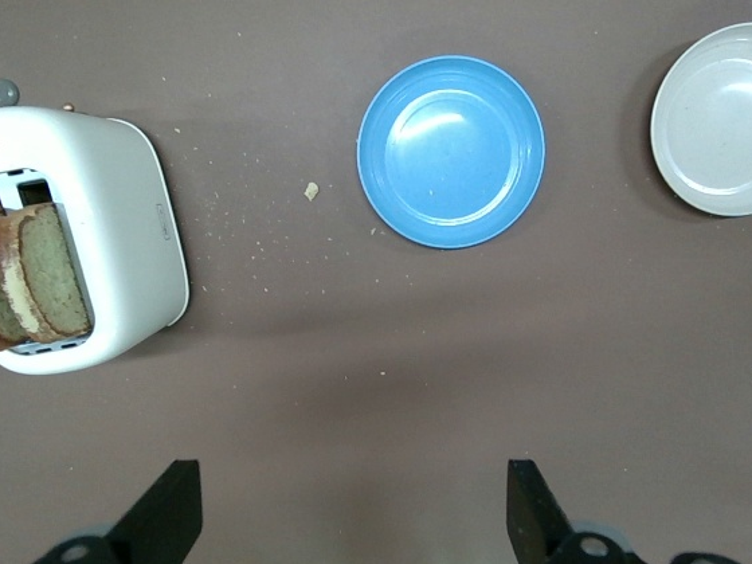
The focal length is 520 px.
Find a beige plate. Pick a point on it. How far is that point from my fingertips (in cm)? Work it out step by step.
Where the fingertips would meet: at (356, 470), depth ≈ 16.4 cm
Beige plate: at (736, 118), depth ≈ 55.4 cm
Forward = object depth − fingertip depth = 55.4 − 16.4 = 39.0 cm
Right of the fingertips ≈ 38.4 cm
Down from the fingertips ≈ -22.9 cm
Distance = √(forward² + right² + down²) = √(39.0² + 38.4² + (-22.9)²) = 59.3 cm
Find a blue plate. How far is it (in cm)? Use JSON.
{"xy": [451, 152], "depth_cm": 56.4}
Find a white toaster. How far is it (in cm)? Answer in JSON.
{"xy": [122, 228], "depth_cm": 45.4}
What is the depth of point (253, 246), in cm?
58.7
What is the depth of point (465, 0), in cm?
54.5
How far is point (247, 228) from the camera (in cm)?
58.3
